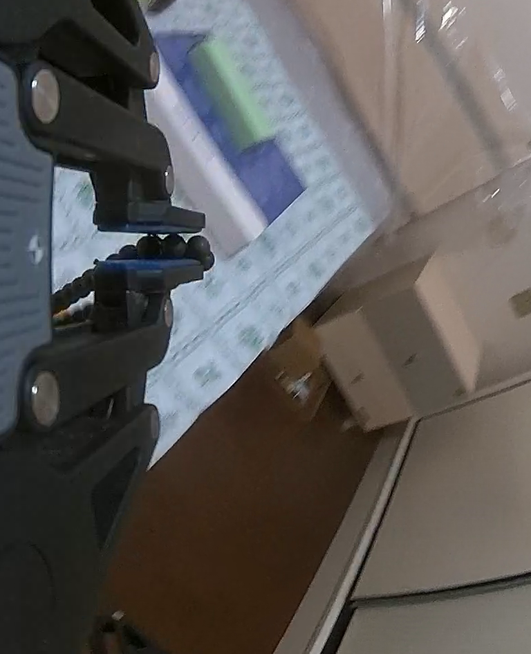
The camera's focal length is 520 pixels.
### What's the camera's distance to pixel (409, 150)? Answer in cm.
143

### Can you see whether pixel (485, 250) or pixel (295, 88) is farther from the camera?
pixel (485, 250)

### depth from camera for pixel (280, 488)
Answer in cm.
140

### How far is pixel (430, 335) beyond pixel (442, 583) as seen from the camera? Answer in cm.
33

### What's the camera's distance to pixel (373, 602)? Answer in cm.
118

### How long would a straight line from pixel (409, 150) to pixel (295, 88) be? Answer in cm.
44

